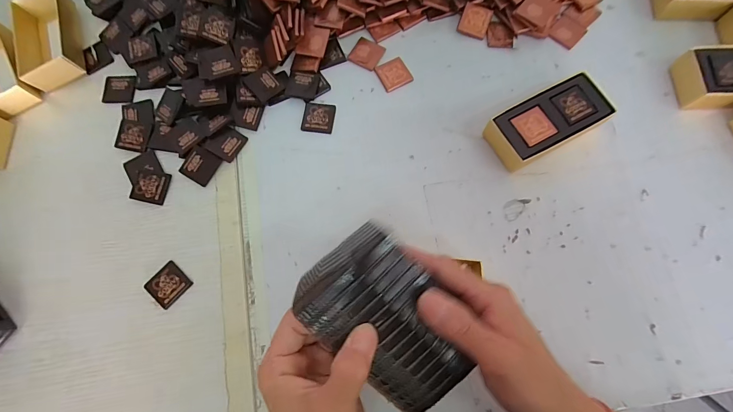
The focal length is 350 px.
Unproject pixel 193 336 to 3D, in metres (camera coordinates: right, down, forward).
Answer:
(-0.164, 0.123, 0.328)

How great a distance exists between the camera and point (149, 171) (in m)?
0.37

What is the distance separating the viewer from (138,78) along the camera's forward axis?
401 millimetres

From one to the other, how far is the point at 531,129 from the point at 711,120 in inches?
8.38

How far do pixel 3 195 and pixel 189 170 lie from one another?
0.20m

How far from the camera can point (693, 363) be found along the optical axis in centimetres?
30.8

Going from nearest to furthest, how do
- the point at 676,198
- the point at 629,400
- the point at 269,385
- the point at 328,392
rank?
the point at 328,392 → the point at 269,385 → the point at 629,400 → the point at 676,198

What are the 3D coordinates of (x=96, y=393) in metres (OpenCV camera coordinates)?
(-0.250, 0.174, 0.321)

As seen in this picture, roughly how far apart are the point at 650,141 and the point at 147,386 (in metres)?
0.55

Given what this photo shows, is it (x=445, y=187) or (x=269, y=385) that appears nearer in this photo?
(x=269, y=385)

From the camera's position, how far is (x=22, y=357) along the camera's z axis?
0.33 meters

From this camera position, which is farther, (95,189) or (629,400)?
(95,189)

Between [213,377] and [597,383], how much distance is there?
13.52 inches

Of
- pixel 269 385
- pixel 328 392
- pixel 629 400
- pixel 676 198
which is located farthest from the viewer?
pixel 676 198

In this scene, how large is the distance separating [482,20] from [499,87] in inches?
3.30

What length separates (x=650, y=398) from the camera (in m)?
0.30

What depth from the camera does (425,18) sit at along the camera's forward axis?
418 millimetres

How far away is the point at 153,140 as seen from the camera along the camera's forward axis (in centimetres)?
38.0

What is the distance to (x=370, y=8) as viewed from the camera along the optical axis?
407 millimetres

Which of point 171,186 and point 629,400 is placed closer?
point 629,400

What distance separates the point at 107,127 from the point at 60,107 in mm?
77

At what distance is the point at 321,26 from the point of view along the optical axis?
39.4cm

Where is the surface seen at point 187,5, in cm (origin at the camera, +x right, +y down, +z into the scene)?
(-19.9, -22.4, 38.6)
